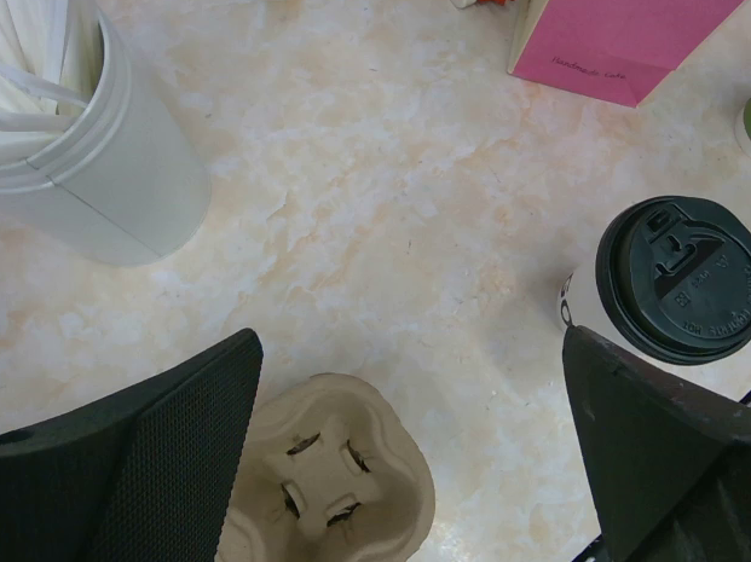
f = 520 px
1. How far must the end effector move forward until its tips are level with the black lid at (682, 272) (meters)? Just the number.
0.088
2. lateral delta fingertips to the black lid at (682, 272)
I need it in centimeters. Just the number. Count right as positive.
13.7
